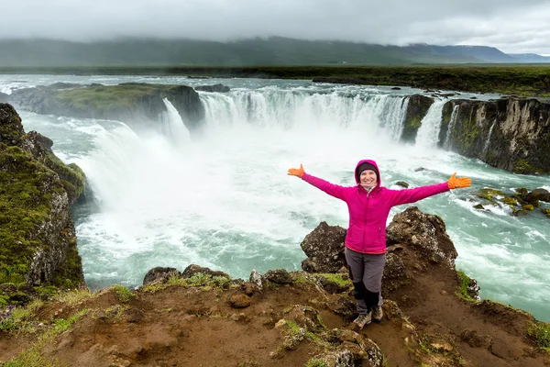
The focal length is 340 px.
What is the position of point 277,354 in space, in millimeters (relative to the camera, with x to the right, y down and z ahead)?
(30, 2264, 4453)

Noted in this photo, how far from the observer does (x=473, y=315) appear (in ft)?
23.9

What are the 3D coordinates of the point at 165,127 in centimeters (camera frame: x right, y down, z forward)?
(-1205, -610, 3700)

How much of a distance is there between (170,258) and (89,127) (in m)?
18.8

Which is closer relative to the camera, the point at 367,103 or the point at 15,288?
the point at 15,288

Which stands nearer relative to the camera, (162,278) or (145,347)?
(145,347)

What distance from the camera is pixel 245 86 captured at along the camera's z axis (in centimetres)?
5975

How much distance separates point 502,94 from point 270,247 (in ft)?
160

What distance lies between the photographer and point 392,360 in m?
5.23

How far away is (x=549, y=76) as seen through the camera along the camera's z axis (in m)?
54.6

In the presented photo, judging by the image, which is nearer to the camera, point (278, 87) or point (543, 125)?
point (543, 125)

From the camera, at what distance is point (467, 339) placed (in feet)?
21.1

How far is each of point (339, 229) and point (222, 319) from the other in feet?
19.8

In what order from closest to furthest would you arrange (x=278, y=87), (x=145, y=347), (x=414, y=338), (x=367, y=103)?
(x=145, y=347) → (x=414, y=338) → (x=367, y=103) → (x=278, y=87)

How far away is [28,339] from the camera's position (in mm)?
4883

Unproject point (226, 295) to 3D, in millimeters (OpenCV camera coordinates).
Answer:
(-911, 2125, 6363)

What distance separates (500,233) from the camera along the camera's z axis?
730 inches

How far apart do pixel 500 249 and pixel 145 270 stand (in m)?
17.2

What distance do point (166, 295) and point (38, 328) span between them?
6.78ft

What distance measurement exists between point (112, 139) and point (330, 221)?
17.8m

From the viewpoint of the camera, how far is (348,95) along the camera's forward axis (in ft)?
144

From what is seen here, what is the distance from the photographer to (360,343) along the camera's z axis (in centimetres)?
499

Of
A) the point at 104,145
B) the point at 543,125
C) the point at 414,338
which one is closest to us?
the point at 414,338
